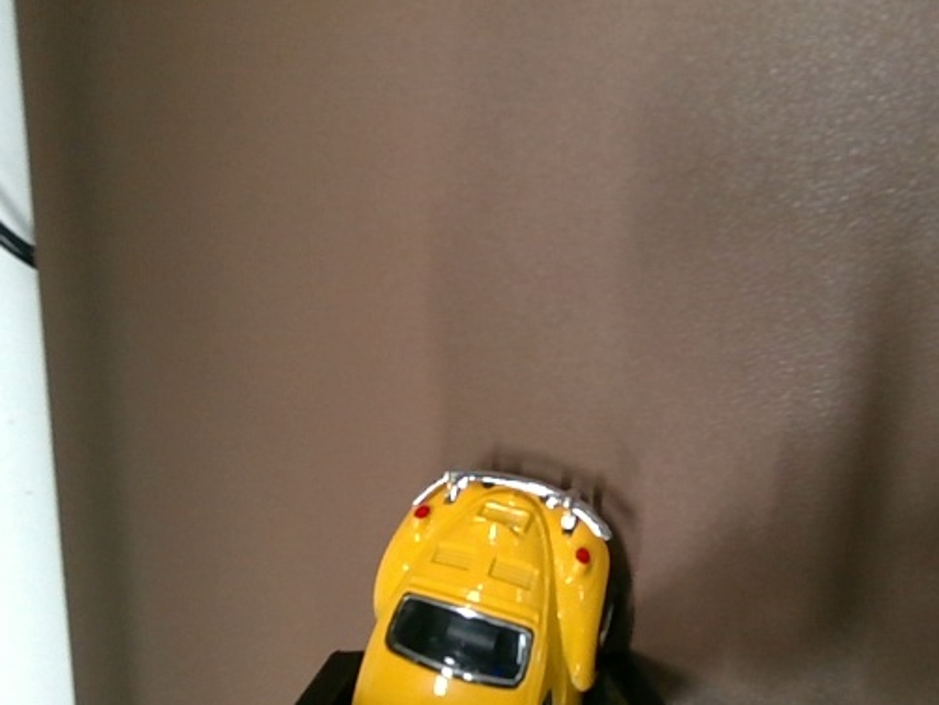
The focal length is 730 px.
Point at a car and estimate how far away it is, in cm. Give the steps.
Location: (489, 653)
Opposite edges: (364, 651), (592, 687)
Size in pixels = sqrt((592 - 364)^2 + (687 - 651)^2) = 231 px
Actual size: about 4.2 cm
Depth = focal length * actual size / size in pixels = 730 * 4.2 / 231 = 13.3 cm
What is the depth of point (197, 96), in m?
0.18
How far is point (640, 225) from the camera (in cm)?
13.3
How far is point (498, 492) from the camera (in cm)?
13.9
